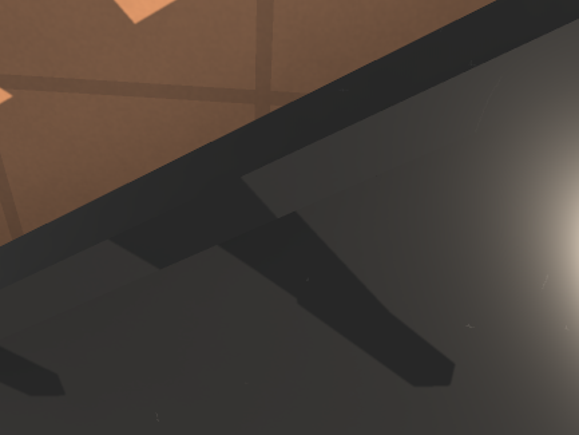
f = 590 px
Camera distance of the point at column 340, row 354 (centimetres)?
The camera is 10.9 centimetres from the point at column 340, row 354.
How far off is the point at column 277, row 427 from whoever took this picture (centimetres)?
12.3 centimetres.
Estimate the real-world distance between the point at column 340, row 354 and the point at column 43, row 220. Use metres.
Around 0.056 metres, point to point.
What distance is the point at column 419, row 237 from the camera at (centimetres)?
About 9.2 centimetres.
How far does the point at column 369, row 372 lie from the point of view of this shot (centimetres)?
The point at column 369, row 372 sits about 11.2 centimetres away.
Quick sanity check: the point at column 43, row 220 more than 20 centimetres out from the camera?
No.
